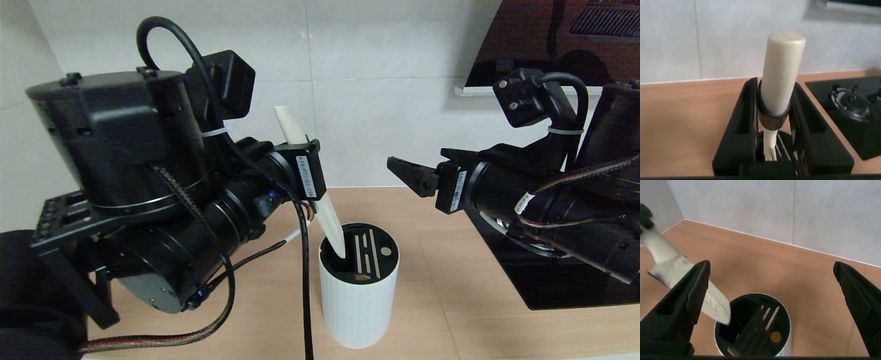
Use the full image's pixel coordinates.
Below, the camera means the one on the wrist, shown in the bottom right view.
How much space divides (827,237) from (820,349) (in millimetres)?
428

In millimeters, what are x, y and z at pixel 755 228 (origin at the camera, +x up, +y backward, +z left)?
(215, -856, 25)

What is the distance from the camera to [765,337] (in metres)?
0.311

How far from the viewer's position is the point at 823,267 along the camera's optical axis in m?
0.691

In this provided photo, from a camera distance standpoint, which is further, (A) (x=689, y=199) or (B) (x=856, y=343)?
(A) (x=689, y=199)

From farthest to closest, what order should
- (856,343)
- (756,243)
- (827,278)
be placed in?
(756,243)
(827,278)
(856,343)

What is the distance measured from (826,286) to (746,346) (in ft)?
1.408

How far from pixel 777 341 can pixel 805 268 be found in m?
0.454

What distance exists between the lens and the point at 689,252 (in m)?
0.904

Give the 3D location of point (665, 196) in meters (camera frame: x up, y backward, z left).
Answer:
(0.442, -0.985, 0.567)

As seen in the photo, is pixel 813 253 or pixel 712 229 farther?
pixel 712 229

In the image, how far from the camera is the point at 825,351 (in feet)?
1.527

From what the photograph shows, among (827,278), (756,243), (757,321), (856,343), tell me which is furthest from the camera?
(756,243)

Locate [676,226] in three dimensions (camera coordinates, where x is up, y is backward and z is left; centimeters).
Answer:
(29.1, -108.9, 55.3)

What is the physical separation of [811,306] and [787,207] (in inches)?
15.91

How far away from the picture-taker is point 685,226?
1.077 meters

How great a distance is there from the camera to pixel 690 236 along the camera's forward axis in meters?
1.009

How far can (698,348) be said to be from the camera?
0.510 metres

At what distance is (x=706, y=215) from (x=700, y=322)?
68.5 centimetres

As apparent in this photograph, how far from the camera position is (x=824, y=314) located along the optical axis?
54.5 cm

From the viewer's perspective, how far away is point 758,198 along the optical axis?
71.7 cm

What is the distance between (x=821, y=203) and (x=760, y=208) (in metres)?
0.276

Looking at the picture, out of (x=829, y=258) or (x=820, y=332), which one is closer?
(x=820, y=332)
